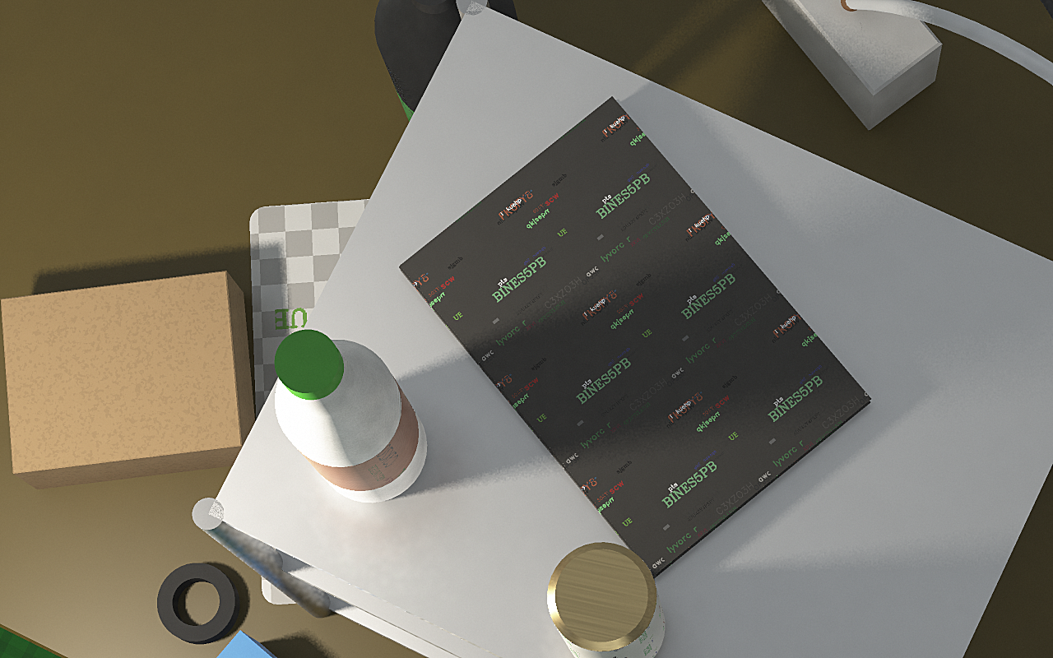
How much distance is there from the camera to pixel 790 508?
1.554m

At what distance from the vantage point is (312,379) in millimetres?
1352

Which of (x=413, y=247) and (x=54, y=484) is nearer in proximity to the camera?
(x=413, y=247)

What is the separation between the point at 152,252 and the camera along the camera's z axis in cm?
204.0

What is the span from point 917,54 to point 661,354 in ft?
1.503

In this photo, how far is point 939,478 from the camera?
1.552 metres

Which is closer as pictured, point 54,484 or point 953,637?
point 953,637

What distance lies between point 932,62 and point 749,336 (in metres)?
0.467

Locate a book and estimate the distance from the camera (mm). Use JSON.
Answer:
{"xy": [634, 336], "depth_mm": 1570}

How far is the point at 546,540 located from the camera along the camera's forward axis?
156.1cm

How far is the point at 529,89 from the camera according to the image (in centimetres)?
161.5

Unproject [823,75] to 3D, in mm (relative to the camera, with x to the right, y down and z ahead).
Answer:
(205, -175, 2025)

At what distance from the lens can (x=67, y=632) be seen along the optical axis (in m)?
1.988

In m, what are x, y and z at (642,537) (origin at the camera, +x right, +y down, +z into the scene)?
(0.061, 0.110, 1.546)

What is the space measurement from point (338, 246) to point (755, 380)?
0.540 metres

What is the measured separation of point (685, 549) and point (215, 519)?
9.96 inches

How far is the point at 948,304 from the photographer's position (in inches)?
61.84

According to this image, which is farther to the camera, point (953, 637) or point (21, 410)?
point (21, 410)
